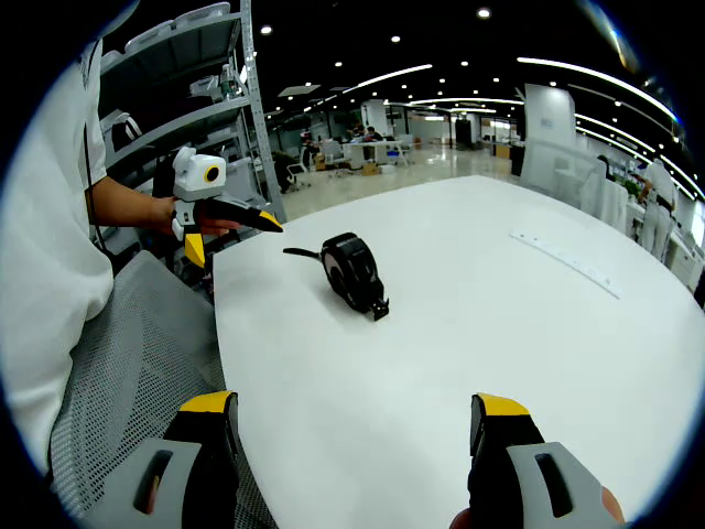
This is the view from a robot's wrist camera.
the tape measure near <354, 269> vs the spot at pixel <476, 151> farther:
The spot at pixel <476, 151>
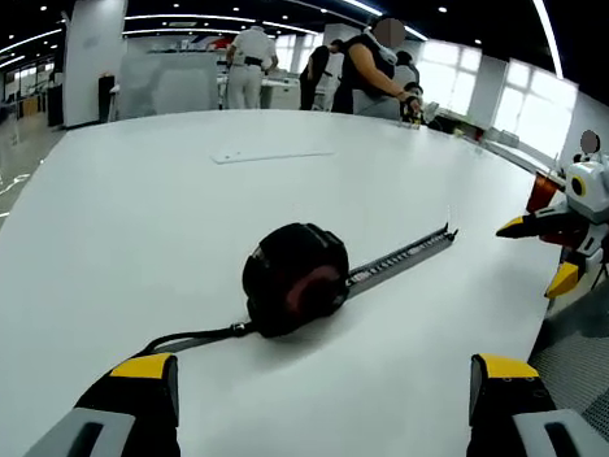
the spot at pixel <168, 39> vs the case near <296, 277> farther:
The spot at pixel <168, 39>
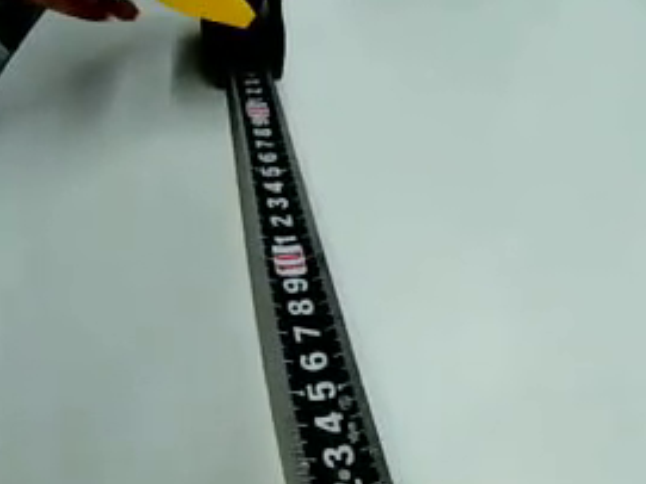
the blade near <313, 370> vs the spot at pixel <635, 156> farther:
The spot at pixel <635, 156>
